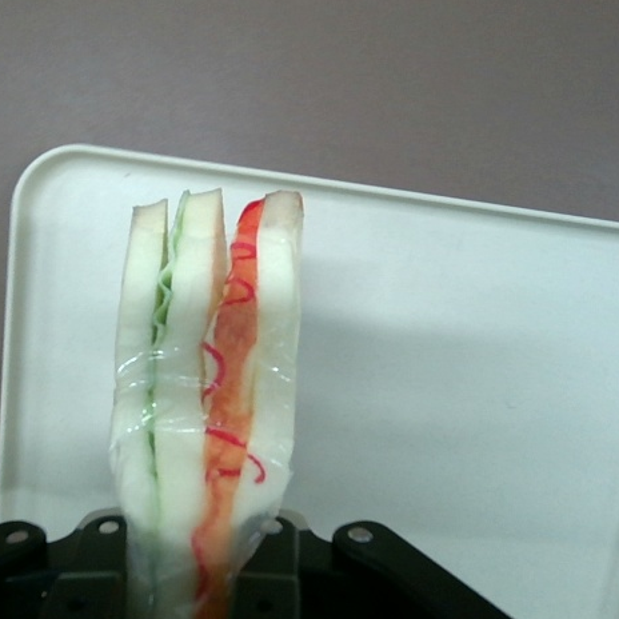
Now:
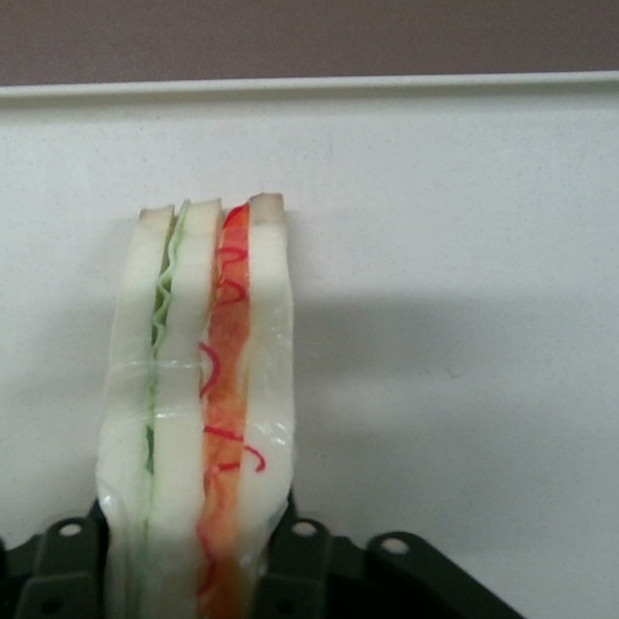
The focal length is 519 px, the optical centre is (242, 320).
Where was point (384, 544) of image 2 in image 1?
on the gripper
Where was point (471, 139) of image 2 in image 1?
[554, 251]
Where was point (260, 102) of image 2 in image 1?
[422, 203]
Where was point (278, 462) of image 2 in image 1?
moved
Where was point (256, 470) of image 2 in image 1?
moved
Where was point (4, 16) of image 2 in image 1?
[269, 120]
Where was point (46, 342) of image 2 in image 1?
hidden
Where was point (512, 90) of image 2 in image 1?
[589, 224]
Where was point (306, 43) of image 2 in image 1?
[459, 170]
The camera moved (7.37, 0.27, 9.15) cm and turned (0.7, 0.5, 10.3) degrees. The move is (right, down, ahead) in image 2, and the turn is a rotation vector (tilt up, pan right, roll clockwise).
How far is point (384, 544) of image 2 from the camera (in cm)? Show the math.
Same point in image 1: it moves with the camera, so can't triangulate
Depth by eye: about 10.8 cm
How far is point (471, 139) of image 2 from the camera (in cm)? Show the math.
Same point in image 1: (554, 251)
Lens distortion: small
Without the rotation = (554, 251) rotated by (-0.7, -0.5, -10.3) degrees = (531, 204)
Disparity in y = 204 - 139 = 65 px
Pixels from centre = 204 - 320 = -116 px
Depth = (focal length * move down - pixels from centre * move ahead) / disparity = (519 * 0.27 - (-116) * 9.15) / 65 = (140.13 - (-1061.4)) / 65 = 1201.53 / 65 = 18.5 cm
